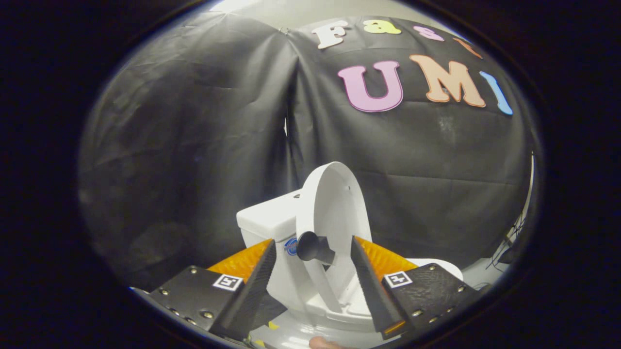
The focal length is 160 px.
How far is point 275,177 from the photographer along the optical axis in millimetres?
661

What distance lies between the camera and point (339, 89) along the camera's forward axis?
71.4cm

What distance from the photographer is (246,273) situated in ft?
0.271

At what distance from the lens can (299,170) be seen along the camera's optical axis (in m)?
0.746

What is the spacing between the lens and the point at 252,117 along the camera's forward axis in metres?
0.552

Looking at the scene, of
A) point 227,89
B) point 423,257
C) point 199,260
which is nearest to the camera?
point 199,260

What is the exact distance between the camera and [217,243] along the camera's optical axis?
471mm

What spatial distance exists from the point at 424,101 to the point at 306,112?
59.3 centimetres

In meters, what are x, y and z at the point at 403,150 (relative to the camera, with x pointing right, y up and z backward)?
(0.395, 0.154, -0.616)

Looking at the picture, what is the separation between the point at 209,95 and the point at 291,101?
1.431 feet

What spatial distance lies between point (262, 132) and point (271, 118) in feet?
0.302

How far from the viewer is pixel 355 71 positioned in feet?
2.051

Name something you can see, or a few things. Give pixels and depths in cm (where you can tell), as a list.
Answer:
- black knob (313, 247)
- small white toilet (271, 228): 22.2 cm

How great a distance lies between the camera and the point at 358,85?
64.9 cm

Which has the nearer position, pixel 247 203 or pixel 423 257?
pixel 247 203

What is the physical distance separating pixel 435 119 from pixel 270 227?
2.509ft

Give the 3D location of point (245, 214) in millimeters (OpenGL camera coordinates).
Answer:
(-127, -71, -268)

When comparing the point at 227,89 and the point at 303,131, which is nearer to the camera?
the point at 227,89
